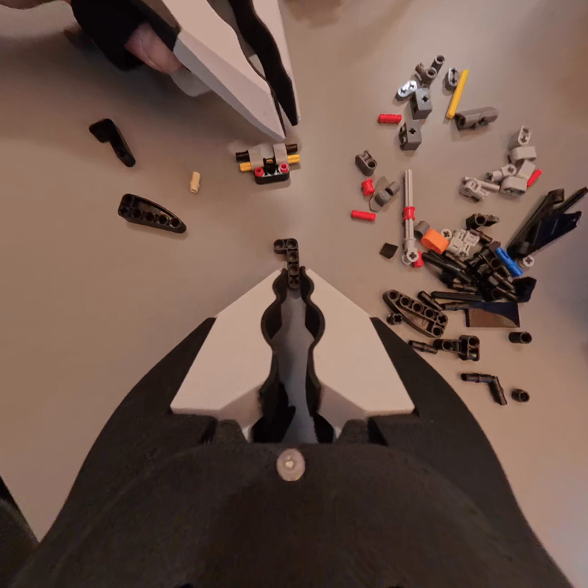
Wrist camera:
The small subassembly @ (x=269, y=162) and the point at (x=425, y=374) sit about 0.150 metres from each other.
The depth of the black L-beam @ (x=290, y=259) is 0.151 metres.
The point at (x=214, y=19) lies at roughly 0.110 metres from the camera.
